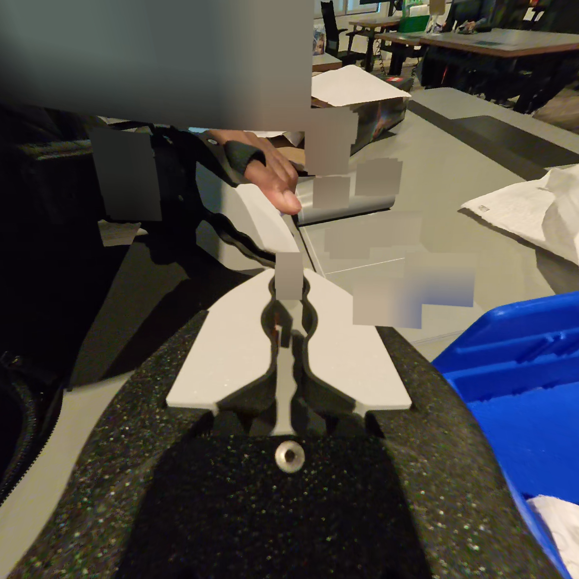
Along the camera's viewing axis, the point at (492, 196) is 31.4cm out.
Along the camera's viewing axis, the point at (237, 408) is 6.7cm out.
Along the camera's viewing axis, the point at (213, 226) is 17.5cm out.
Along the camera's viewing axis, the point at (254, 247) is 16.2cm out.
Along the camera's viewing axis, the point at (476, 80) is 215.3cm out.
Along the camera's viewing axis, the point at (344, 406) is 6.6cm out.
